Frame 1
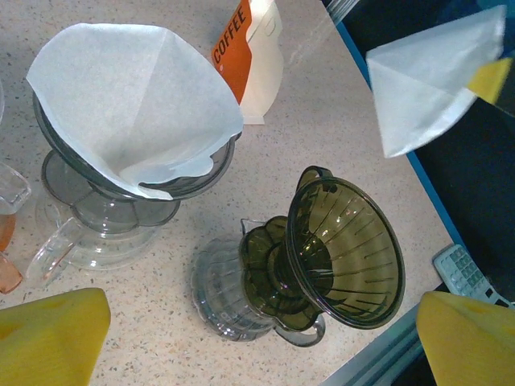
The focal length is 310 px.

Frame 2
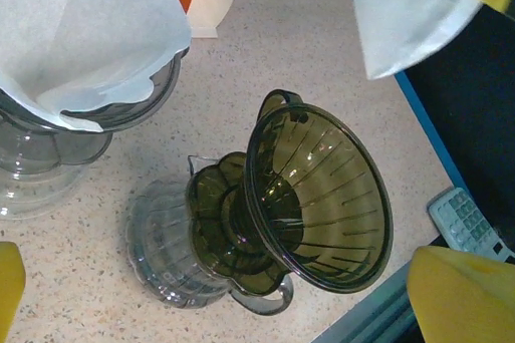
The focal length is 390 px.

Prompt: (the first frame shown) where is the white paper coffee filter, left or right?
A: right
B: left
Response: B

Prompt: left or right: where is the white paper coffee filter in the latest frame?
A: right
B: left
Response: B

